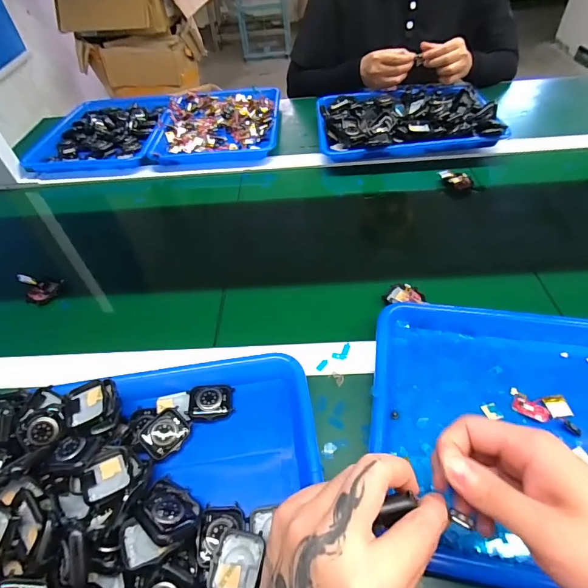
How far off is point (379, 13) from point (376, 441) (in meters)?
0.89

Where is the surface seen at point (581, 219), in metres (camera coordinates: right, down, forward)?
(1.048, -0.271, 1.391)

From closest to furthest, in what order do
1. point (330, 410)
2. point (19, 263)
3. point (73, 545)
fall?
point (73, 545) < point (330, 410) < point (19, 263)

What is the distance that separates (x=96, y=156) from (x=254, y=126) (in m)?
0.32

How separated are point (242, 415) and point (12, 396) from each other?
0.23 m

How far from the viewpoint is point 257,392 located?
401mm

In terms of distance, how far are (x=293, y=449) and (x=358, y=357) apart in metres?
0.12

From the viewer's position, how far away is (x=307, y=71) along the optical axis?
0.92 m

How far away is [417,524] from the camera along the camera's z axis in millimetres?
195

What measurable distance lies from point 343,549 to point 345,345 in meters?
0.27

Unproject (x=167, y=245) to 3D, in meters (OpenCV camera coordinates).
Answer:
(-0.398, -0.152, 1.201)

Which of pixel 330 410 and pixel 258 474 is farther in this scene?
pixel 330 410

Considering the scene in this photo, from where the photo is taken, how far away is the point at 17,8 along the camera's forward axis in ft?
4.86

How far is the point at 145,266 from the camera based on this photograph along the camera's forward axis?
45.99 inches

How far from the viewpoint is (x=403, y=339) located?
428 millimetres

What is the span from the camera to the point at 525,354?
41.2 cm

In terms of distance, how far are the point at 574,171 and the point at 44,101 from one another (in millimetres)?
1895

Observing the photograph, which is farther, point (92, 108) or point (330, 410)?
point (92, 108)

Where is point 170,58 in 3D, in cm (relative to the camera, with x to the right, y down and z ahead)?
(-53.9, -102.9, 166.5)

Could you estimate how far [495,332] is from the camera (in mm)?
421

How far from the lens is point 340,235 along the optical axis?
1.57m

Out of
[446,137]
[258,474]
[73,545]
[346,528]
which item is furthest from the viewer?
[446,137]

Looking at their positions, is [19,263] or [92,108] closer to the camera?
[19,263]
